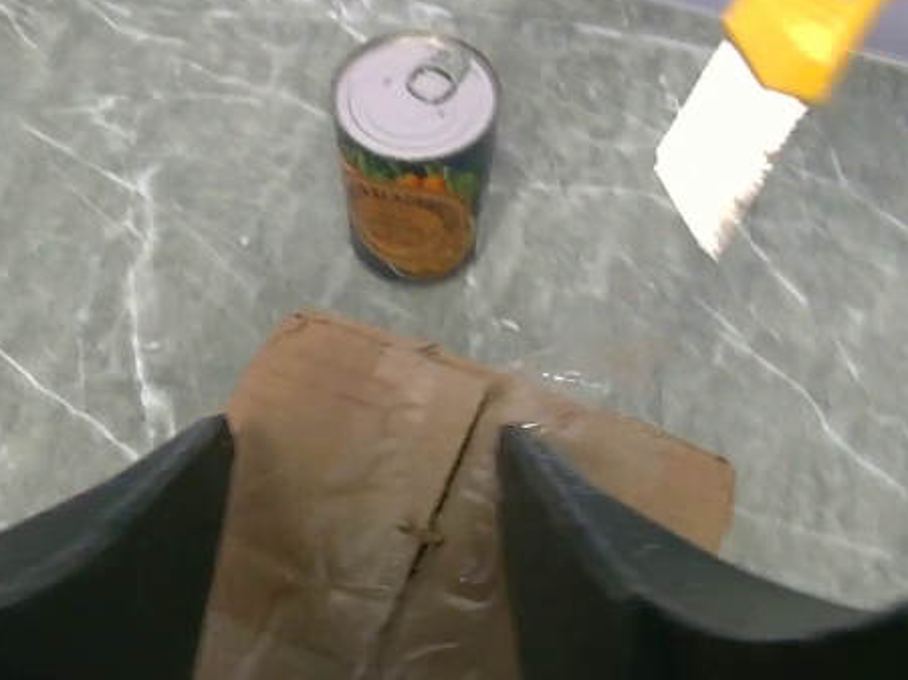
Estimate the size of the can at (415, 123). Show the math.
Actual size ≈ 12.0 cm
Opposite edges: (415, 33), (415, 281)
Apparent size = 281 - 33 = 248 px
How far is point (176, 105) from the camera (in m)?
0.485
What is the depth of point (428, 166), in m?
0.331
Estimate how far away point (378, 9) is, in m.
0.517
